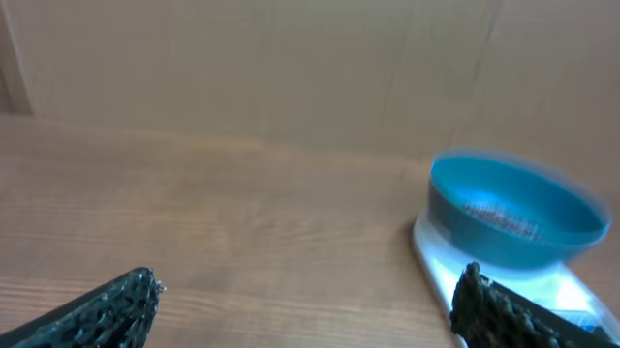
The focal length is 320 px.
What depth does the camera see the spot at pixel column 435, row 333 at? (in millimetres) That's 285 mm.
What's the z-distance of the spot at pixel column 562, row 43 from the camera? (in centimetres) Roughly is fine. The spot at pixel column 562, row 43 sits about 54 cm away.
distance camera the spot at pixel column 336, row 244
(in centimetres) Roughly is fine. The camera is 38 cm from the spot at pixel column 336, row 244.
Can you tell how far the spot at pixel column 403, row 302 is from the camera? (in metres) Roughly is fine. The camera is 0.31 m from the spot at pixel column 403, row 302.
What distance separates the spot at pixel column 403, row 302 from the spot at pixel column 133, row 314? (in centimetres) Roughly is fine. Close to 28 cm.
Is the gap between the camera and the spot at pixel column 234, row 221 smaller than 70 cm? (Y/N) Y
